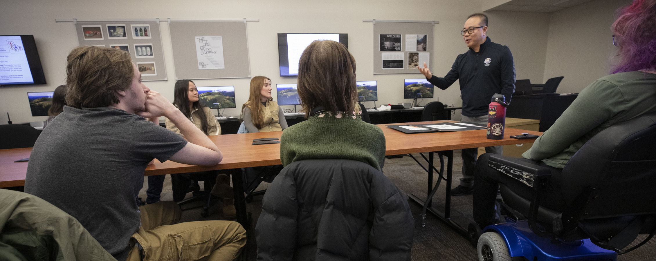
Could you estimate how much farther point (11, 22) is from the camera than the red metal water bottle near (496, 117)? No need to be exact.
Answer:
Roughly 7 feet
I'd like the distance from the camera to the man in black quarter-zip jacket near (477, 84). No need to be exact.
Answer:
Roughly 9 feet
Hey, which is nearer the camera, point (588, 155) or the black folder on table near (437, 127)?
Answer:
Point (588, 155)
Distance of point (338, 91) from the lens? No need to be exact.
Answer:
Roughly 4 feet
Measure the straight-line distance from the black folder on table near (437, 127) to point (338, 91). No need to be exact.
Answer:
Roughly 4 feet
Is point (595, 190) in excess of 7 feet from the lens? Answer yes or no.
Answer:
No
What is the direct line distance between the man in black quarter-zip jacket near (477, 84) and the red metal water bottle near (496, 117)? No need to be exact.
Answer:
Roughly 3 feet
